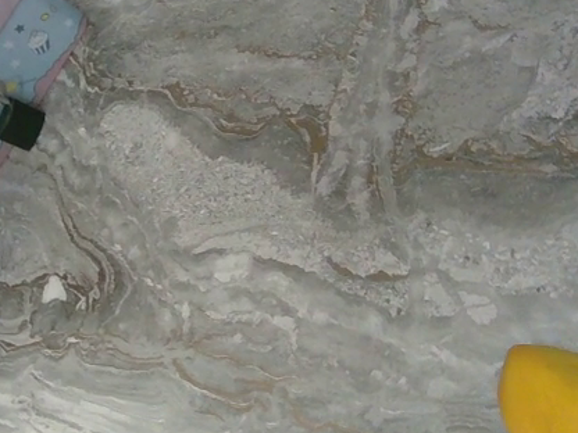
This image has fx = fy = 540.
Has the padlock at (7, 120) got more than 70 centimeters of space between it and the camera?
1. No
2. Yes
1.

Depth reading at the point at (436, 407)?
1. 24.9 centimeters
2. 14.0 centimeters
1.

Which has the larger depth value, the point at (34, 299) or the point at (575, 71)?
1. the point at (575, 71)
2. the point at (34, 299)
2.

